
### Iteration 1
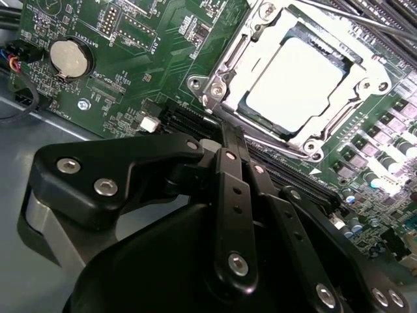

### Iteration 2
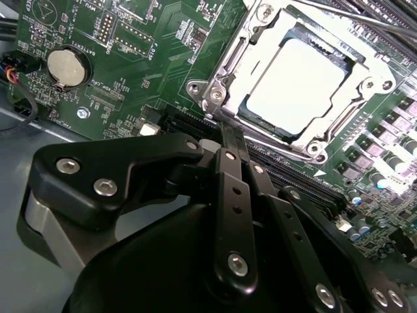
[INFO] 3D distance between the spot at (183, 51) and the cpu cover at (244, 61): 3.3 cm.
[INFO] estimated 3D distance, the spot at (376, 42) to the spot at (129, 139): 13.3 cm.
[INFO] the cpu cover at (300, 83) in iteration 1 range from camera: 14.2 cm.
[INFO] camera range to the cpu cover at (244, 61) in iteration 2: 13.4 cm.
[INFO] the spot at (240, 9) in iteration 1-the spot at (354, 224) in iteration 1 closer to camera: The spot at (240, 9) in iteration 1.
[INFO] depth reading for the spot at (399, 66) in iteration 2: 14.0 cm.
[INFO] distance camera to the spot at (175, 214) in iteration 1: 8.2 cm.
